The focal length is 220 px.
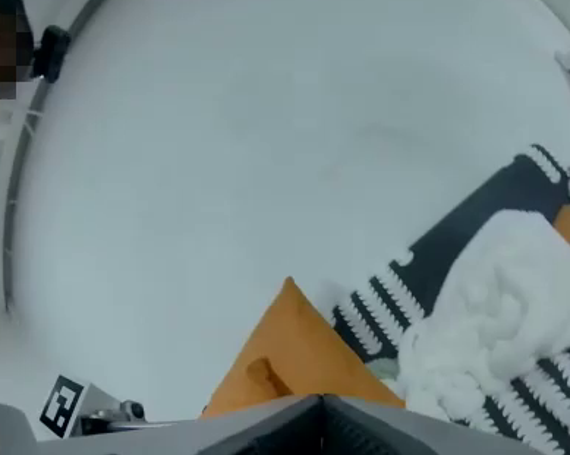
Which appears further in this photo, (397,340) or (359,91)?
(359,91)

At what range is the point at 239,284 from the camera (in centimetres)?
69.2

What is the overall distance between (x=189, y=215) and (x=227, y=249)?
17.7cm

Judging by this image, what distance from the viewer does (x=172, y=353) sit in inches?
31.10

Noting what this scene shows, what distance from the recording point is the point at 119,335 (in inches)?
35.07

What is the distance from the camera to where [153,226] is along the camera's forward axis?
785 millimetres

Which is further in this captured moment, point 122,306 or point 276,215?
point 122,306

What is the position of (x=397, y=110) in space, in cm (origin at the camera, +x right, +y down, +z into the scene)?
(29.4, -34.1, 55.9)

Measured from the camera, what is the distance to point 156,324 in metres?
0.807

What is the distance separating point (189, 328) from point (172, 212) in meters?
0.420

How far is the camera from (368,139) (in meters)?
0.583

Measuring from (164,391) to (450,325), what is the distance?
119.0cm

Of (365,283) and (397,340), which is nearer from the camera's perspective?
(397,340)

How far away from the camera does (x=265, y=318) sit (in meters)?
0.539

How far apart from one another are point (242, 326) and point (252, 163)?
519mm

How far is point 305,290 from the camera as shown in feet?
2.078

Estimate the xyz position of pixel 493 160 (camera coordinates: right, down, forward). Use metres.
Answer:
(0.571, -0.234, 0.480)
